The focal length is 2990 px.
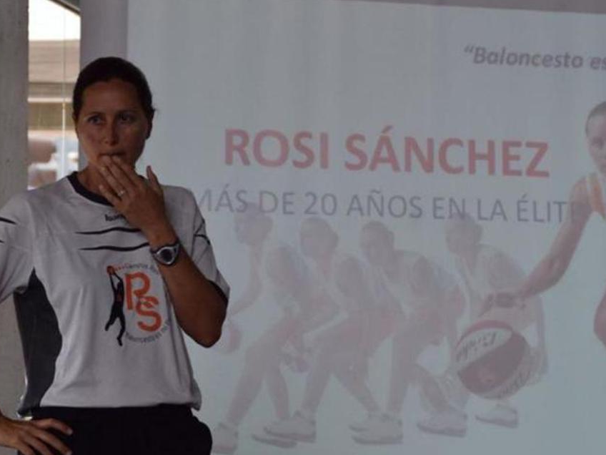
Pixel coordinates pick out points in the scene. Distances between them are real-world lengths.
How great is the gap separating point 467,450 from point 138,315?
435 centimetres

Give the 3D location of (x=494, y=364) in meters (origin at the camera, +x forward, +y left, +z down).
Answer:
(8.53, -0.55, 0.39)

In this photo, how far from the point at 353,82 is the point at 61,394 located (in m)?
4.40

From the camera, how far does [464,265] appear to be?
8.54m

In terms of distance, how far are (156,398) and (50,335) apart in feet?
0.59

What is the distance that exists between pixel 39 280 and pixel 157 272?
6.6 inches

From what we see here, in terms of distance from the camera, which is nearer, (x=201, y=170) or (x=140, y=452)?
(x=140, y=452)

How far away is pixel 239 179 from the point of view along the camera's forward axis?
329 inches

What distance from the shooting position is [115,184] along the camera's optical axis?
4.22 metres

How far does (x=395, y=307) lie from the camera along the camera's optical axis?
333 inches

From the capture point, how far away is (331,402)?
835 centimetres

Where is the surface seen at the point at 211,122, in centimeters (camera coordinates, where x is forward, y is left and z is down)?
(830, 25, -29)

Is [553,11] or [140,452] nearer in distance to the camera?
[140,452]

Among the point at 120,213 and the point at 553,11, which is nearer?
the point at 120,213

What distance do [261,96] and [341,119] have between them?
242mm

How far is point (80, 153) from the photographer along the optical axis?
734 centimetres

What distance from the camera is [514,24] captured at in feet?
28.4

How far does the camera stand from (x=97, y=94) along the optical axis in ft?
14.5

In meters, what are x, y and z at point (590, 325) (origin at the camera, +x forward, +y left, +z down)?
(8.63, -0.83, 0.28)

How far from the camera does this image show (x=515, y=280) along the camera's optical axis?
8.60 metres

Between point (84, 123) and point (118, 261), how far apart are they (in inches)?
11.5
